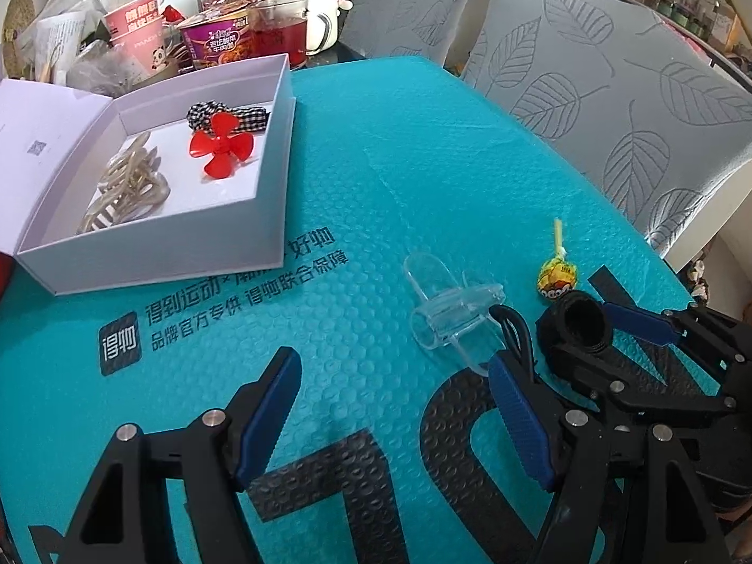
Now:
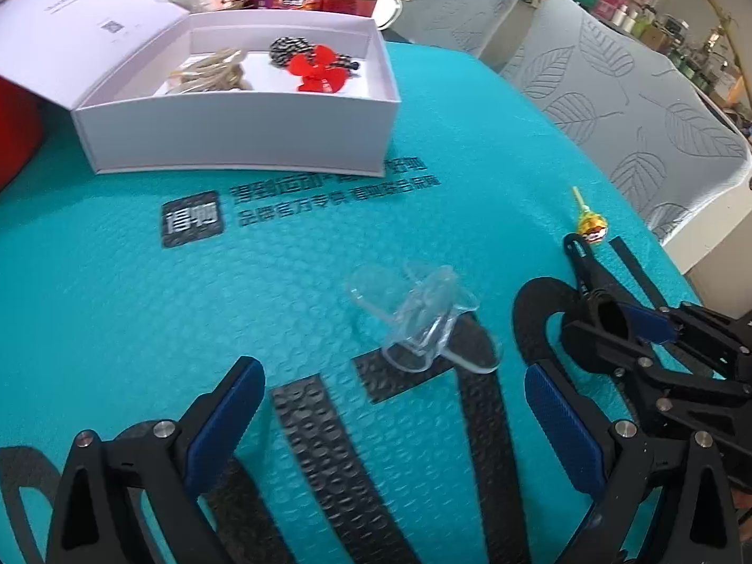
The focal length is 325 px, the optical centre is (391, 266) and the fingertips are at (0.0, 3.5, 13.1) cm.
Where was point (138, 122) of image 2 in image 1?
[65, 259]
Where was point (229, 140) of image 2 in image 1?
[130, 264]
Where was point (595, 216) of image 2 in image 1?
[558, 267]
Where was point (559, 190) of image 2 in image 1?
[518, 220]
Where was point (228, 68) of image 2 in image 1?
[128, 174]
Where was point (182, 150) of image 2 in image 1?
[103, 275]
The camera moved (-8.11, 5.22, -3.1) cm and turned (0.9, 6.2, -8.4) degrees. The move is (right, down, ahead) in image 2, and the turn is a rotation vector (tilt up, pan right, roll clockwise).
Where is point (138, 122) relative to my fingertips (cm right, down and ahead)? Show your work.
Same point in image 1: (65, 259)
Lens distortion: too large to triangulate
Depth ≈ 14.0 cm
Right of the camera ≈ -15.7 cm
Down from the camera ≈ -8.8 cm
From the fingertips = (right, down, depth) − fingertips = (-15.7, -8.8, 14.0) − (0.0, 3.5, 13.1) = (-15.7, -12.3, 0.9) cm
Between the fingers? no
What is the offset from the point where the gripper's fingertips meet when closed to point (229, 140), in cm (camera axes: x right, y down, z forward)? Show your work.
Same point in image 1: (130, 264)
Lens distortion: too large to triangulate
Depth ≈ 16.9 cm
Right of the camera ≈ -9.8 cm
Down from the camera ≈ -7.6 cm
From the fingertips = (right, down, depth) − fingertips = (-9.8, -7.6, 16.9) − (0.0, 3.5, 13.1) = (-9.8, -11.1, 3.8) cm
Between the fingers? no
